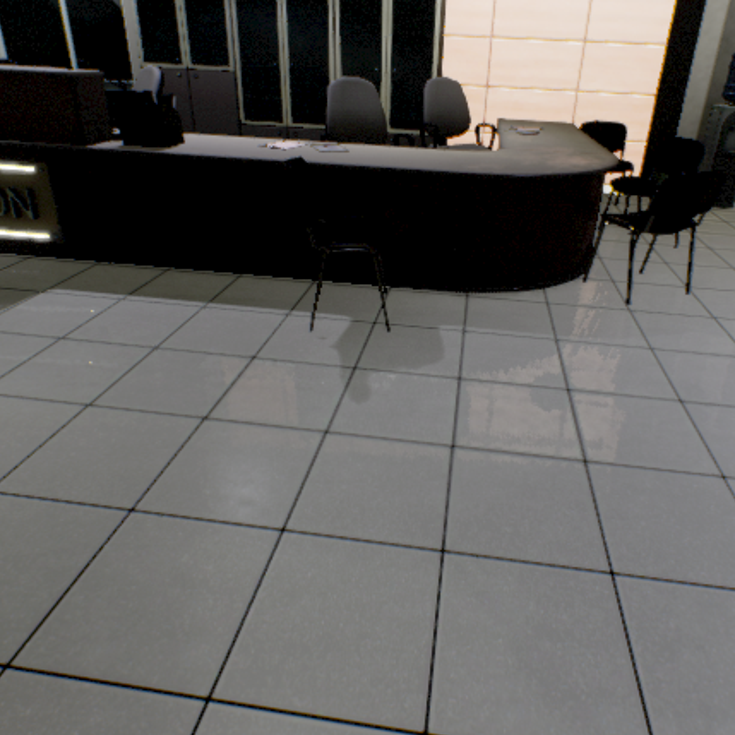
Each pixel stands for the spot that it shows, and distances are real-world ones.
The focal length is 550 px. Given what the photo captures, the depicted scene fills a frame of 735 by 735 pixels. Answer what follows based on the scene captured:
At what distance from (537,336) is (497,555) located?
153cm

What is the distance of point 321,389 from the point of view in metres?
2.49

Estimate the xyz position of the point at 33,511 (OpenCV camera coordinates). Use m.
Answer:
(-1.04, 0.44, 1.91)

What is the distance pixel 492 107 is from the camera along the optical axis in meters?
5.87

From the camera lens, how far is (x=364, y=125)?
427 centimetres

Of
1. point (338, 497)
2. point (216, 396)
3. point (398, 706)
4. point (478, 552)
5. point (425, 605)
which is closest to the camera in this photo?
point (398, 706)

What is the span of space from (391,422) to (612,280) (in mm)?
2290

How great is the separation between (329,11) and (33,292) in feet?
13.1

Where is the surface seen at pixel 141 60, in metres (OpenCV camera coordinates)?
(-2.46, -3.39, 5.91)

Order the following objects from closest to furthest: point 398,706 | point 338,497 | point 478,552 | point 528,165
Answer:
point 398,706 → point 478,552 → point 338,497 → point 528,165

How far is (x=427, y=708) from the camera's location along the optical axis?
4.44ft

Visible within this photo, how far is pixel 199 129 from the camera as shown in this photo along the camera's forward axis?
6.17 meters

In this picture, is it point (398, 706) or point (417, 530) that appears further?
point (417, 530)

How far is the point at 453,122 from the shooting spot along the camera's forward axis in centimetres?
516

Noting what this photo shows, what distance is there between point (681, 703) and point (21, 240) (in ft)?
14.3

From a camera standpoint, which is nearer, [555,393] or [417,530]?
[417,530]

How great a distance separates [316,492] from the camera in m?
1.95

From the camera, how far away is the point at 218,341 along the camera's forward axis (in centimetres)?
288

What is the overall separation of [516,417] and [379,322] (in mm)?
1058

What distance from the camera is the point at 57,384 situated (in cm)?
254

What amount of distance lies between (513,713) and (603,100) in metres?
6.12

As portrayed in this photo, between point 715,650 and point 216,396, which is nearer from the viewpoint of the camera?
point 715,650

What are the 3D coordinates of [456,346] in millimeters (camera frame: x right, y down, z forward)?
(476, -118, 2832)
